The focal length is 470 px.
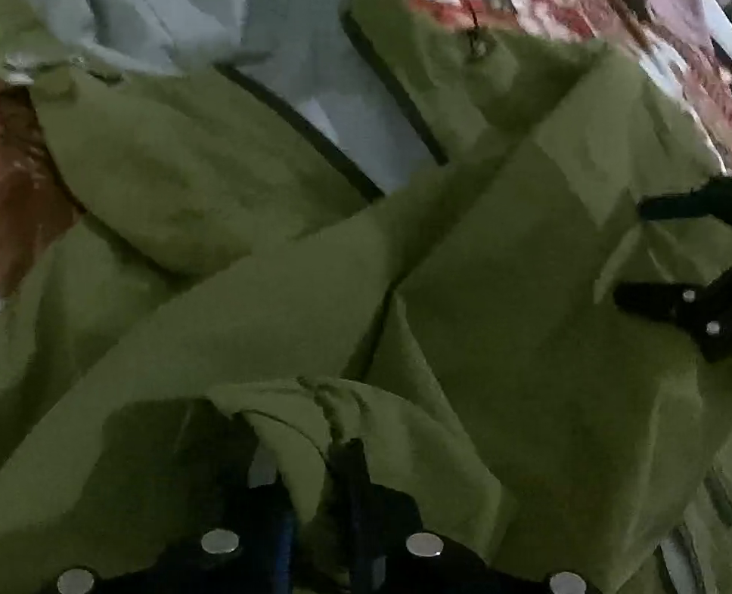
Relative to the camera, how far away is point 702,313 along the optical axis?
16.7 centimetres

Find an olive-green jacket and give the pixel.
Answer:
(464, 266)

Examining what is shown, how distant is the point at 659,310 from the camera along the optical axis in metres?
0.185

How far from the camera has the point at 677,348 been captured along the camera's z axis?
17.8 cm

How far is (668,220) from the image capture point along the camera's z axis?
0.243 m

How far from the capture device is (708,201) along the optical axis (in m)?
0.227

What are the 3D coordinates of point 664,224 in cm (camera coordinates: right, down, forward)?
(18.4, -4.9, 24.2)

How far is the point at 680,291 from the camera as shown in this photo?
0.588 feet

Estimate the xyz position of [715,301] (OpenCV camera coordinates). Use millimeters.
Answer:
(155, -3, 163)

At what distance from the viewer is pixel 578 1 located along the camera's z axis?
427 millimetres

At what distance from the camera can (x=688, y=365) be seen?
0.574 feet
